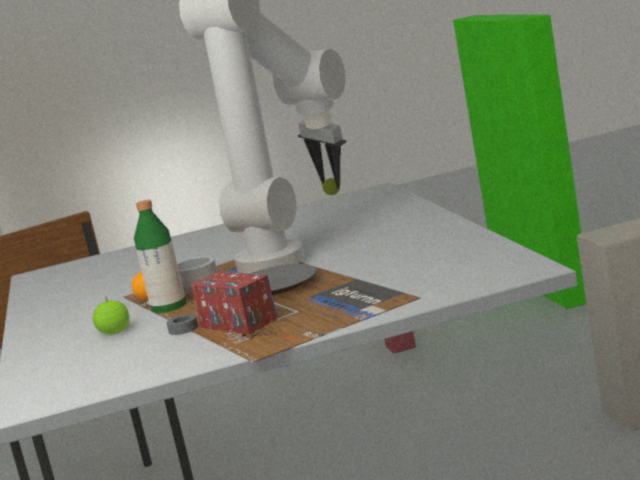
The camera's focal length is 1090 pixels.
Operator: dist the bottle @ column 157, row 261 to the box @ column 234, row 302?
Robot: 0.27 metres
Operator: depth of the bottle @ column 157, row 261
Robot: 2.06 metres
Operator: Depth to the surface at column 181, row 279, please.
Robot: 2.18 metres
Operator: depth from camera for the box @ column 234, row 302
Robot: 1.86 metres
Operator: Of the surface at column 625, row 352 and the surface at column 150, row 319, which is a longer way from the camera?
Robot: the surface at column 625, row 352
